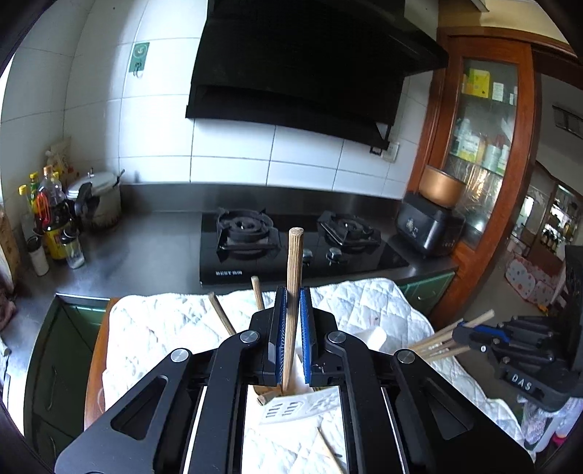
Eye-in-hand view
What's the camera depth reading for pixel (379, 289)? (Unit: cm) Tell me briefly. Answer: The camera is 59.3 cm from pixel (379, 289).
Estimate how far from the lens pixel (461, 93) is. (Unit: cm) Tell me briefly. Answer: About 79.3 cm.
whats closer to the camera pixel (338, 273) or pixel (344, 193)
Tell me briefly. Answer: Pixel (338, 273) is nearer the lens.
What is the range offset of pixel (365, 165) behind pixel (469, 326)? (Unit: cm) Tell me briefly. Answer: 91.5 cm farther.
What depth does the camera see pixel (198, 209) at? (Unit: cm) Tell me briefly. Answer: Estimated at 87.7 cm.
